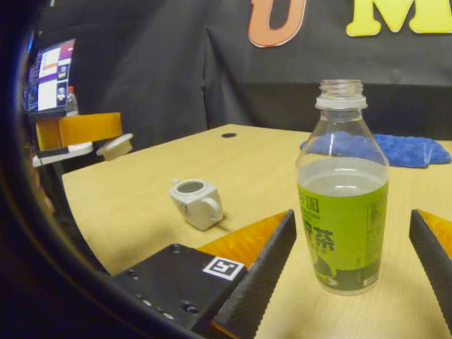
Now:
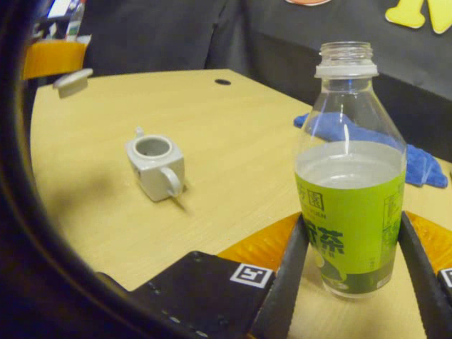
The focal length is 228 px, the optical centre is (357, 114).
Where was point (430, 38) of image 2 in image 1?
[391, 39]
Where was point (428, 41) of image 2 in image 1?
[390, 41]
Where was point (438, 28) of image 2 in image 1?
[394, 28]
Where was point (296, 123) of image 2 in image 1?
[301, 147]
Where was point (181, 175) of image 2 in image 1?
[217, 200]
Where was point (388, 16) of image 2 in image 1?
[348, 31]
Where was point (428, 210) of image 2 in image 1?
[440, 186]
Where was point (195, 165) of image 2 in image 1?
[228, 199]
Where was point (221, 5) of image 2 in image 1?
[201, 63]
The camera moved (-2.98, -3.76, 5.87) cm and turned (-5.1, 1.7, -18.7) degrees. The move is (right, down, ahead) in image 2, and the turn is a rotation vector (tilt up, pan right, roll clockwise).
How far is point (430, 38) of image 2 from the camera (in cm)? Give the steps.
Match in image 1: (391, 39)
Lens distortion: too large to triangulate
Estimated depth ~ 54.2 cm
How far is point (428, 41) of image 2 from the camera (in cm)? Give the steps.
Match in image 1: (390, 41)
Lens distortion: too large to triangulate
Estimated depth ~ 54.4 cm
